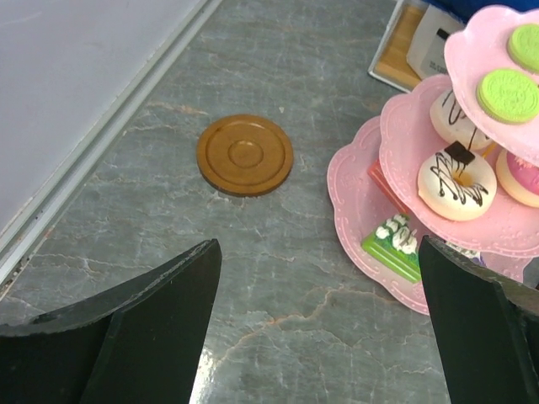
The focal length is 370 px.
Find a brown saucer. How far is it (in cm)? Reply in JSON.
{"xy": [245, 151], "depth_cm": 42.4}
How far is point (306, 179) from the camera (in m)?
0.431
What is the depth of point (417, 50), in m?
0.517
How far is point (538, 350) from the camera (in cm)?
7.1
